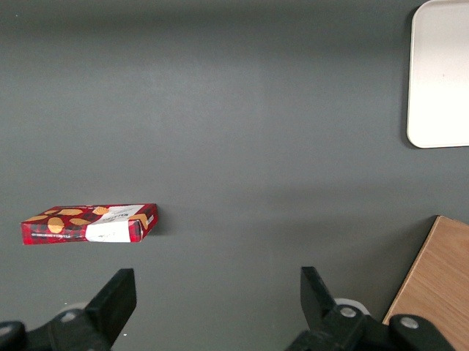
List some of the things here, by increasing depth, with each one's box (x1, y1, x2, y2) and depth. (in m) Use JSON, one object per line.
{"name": "red plaid cookie box", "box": [21, 203, 158, 245], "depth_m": 0.468}
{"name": "brown wooden board", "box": [384, 216, 469, 350], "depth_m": 0.509}
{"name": "white plastic tray", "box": [407, 0, 469, 148], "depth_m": 0.538}

